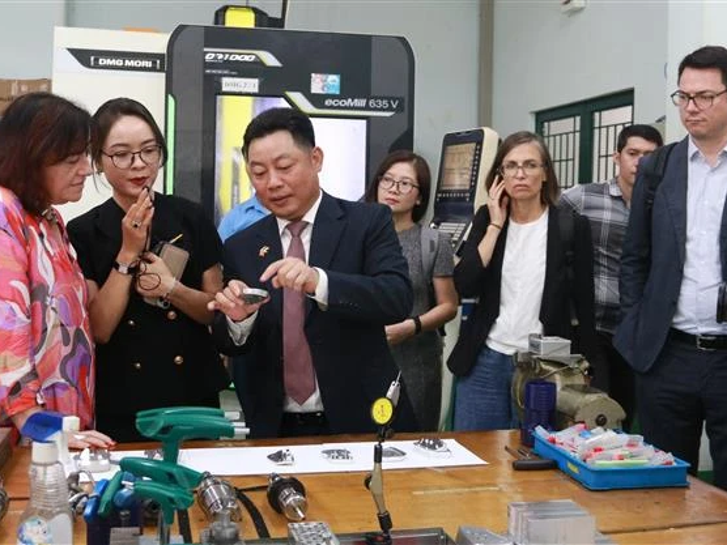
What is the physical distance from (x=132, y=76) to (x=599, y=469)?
8.33ft

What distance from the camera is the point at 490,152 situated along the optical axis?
13.9 feet

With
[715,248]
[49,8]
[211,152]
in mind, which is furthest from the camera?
[49,8]

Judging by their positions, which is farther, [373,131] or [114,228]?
[373,131]

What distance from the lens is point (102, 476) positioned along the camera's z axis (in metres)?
1.59

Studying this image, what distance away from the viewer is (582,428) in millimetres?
1798

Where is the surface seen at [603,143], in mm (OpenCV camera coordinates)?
(1528, -825, 5493)

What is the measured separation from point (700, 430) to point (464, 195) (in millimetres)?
1835

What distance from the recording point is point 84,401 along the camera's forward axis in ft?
6.33

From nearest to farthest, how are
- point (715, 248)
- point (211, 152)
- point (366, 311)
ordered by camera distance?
point (366, 311) → point (715, 248) → point (211, 152)

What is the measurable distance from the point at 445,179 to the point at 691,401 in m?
2.10

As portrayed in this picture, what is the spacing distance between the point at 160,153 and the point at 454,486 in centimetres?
113

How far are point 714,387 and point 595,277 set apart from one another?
86cm

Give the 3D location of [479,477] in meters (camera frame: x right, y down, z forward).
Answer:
(0.23, 0.41, 1.71)

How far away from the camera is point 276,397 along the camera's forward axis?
6.65 ft

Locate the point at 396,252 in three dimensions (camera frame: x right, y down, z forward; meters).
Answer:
(0.08, -0.05, 2.17)

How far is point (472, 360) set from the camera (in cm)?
275

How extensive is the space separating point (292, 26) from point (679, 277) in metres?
4.91

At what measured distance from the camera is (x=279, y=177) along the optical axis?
2022 mm

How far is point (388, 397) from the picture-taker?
59.2 inches

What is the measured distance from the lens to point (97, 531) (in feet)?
3.96

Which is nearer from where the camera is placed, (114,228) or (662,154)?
(114,228)

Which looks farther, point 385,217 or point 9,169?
point 385,217
